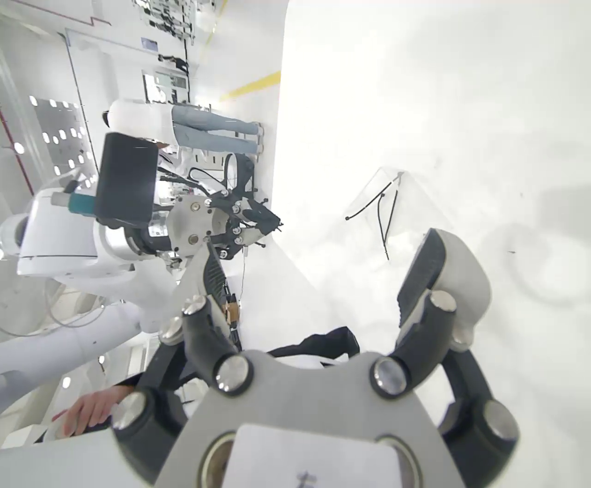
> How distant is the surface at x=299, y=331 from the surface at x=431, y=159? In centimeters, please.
230.9
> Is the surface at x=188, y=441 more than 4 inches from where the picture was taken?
No
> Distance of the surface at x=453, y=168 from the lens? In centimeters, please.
20.2
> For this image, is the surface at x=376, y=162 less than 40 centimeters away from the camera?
Yes
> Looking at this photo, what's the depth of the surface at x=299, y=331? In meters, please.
2.189
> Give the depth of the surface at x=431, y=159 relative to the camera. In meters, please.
0.219
